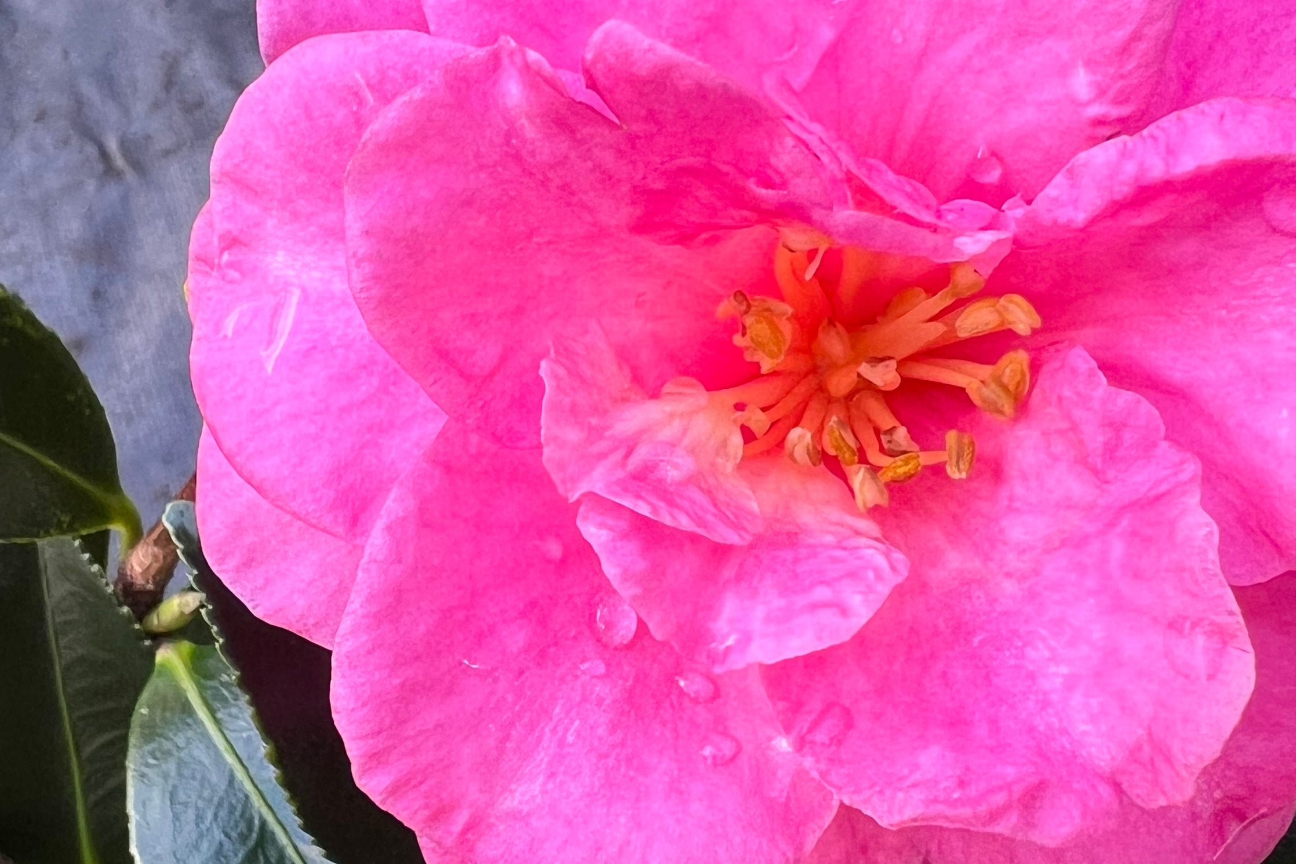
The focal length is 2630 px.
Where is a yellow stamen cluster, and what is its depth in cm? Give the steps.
Position in the image: (867, 368)
Endpoints: (730, 392), (1029, 364)
Apparent span = sqrt((1029 - 730)**2 + (392 - 364)**2) = 300 px
Physical span ~ 1.9 cm
Depth = focal length * physical span / apparent span = 2630 * 1.9 / 300 = 16.7 cm
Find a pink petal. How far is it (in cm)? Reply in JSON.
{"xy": [552, 721], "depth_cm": 15.6}
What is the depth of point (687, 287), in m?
0.16
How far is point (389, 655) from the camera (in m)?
0.15
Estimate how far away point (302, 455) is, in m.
0.16
